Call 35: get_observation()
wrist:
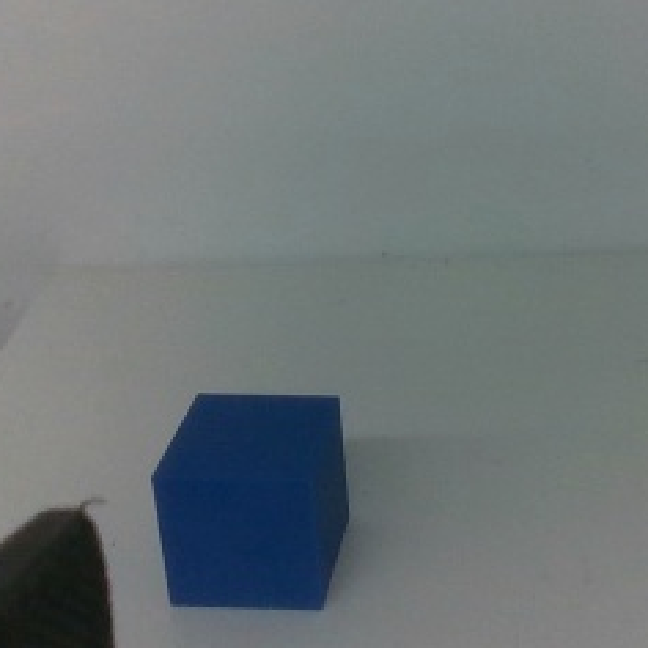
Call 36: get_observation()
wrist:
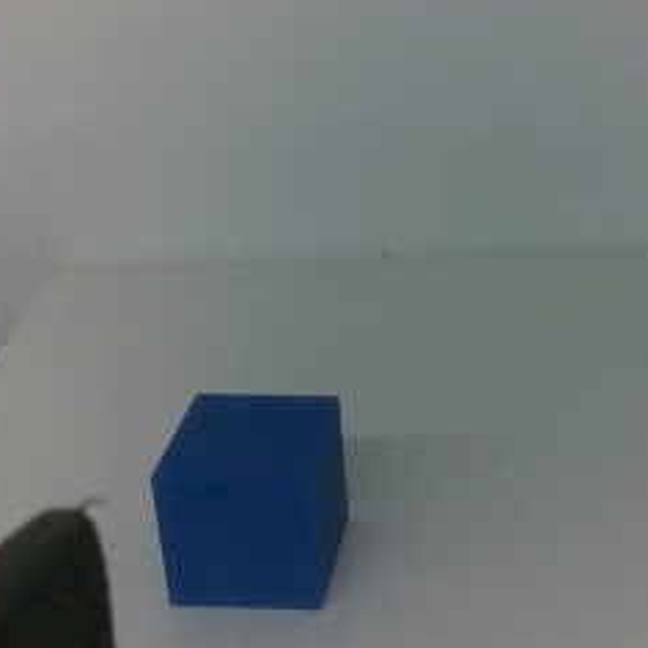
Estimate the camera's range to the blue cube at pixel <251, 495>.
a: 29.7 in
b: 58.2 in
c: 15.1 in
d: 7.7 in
c
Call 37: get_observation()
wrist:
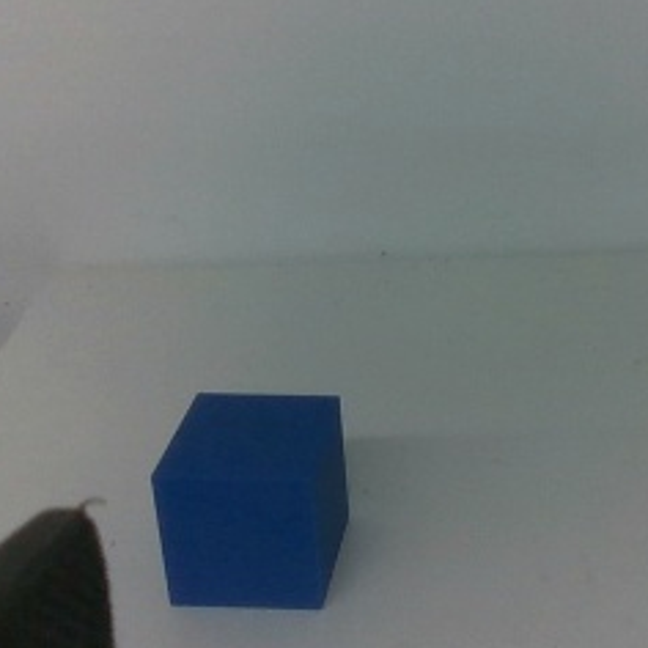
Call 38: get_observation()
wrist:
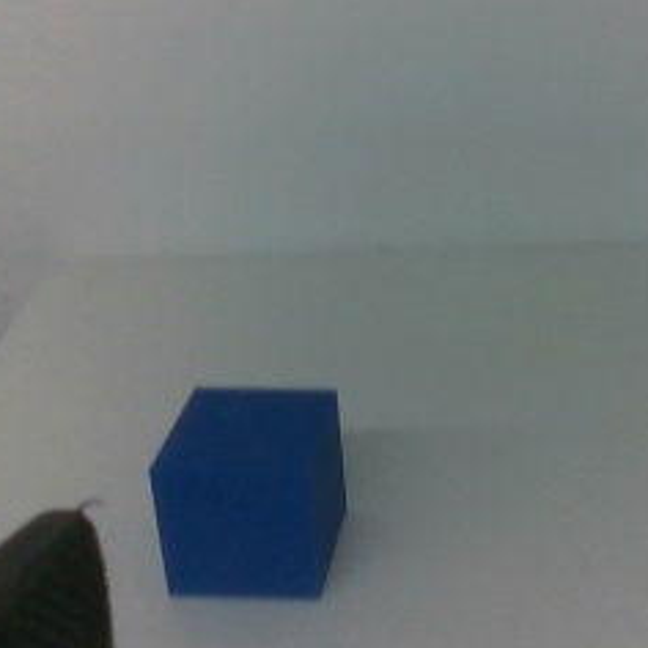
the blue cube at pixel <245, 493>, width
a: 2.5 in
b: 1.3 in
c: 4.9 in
a
